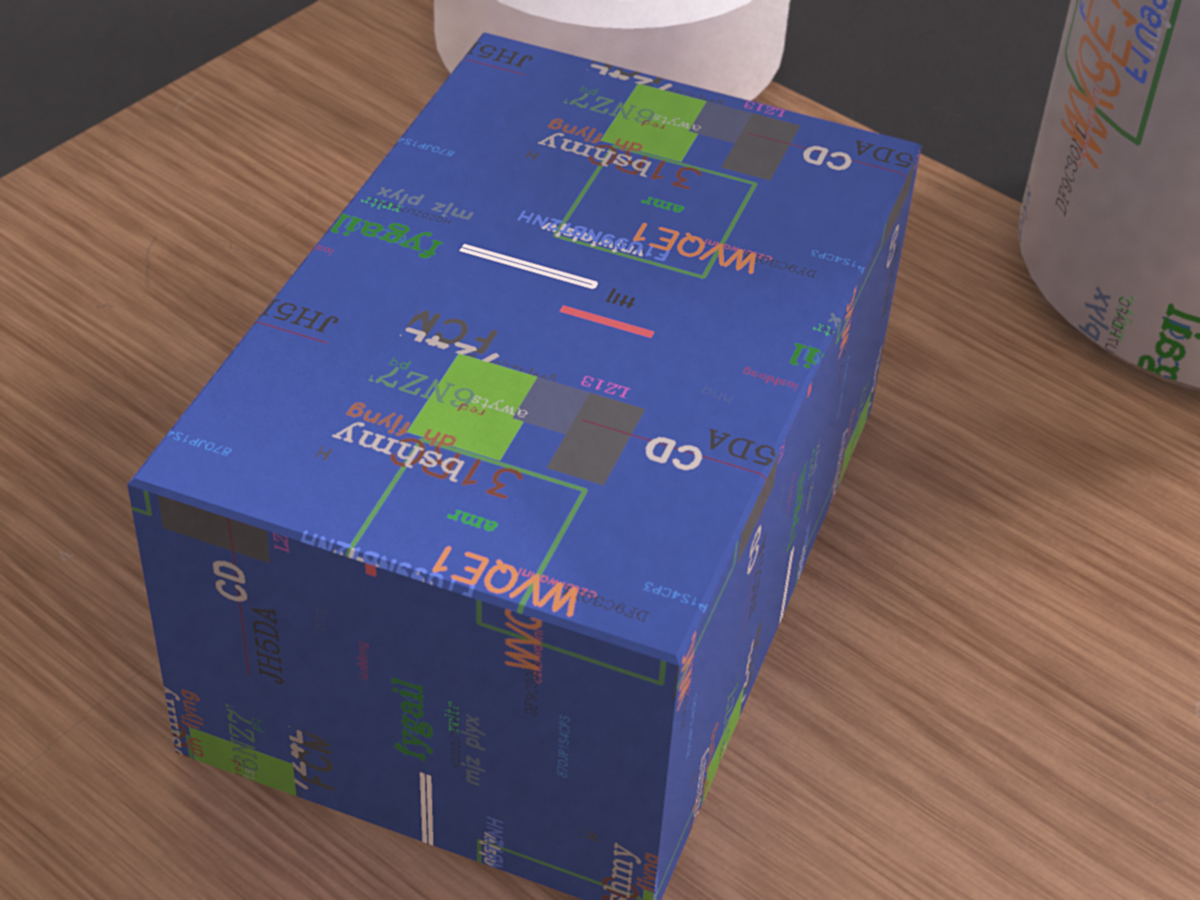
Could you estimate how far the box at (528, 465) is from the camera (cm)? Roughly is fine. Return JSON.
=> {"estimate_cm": 28}
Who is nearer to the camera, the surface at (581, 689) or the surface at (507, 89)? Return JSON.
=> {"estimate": "surface at (581, 689)"}
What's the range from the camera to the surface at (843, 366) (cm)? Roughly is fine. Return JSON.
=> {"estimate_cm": 32}
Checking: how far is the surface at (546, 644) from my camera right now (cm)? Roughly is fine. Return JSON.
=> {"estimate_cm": 26}
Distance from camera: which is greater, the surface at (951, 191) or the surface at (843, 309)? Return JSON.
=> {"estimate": "surface at (951, 191)"}
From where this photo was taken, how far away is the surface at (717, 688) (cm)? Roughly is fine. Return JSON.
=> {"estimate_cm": 29}
